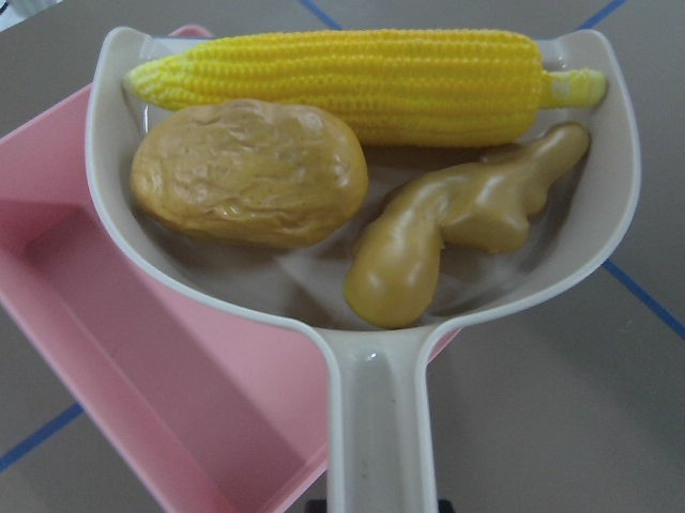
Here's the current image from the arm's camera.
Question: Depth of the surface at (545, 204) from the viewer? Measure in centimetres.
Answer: 20.1 cm

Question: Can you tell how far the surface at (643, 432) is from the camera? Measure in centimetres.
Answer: 38.7 cm

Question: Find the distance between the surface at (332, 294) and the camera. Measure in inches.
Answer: 7.3 in

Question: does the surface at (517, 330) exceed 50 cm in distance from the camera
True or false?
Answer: False

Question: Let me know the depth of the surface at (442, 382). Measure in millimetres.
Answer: 397 mm

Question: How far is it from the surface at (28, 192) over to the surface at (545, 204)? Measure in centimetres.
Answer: 37.5 cm

